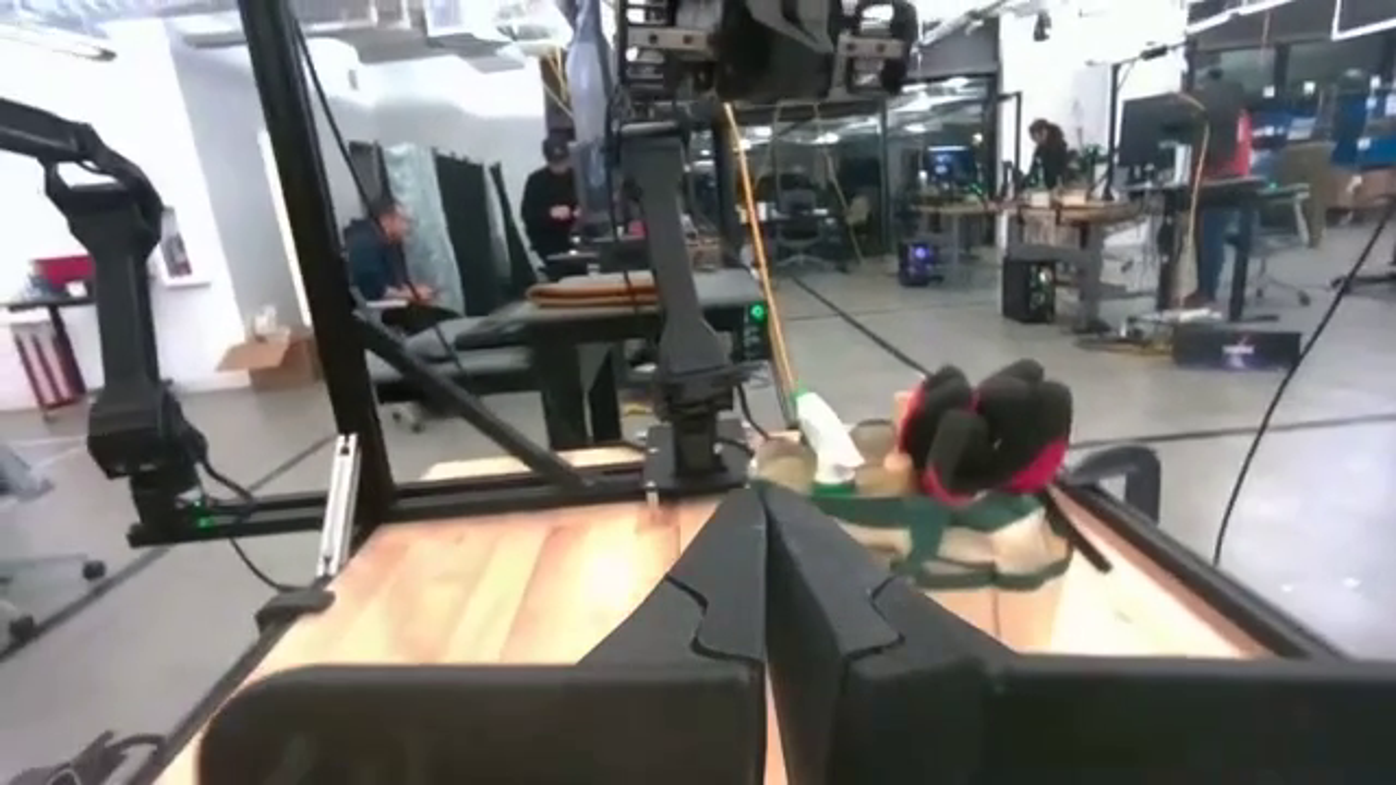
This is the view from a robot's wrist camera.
| the glove at pixel (982, 435) long side | 9 cm. |
| the glove at pixel (982, 435) - width | 6 cm. |
| distance camera to the glove at pixel (982, 435) | 38 cm. |
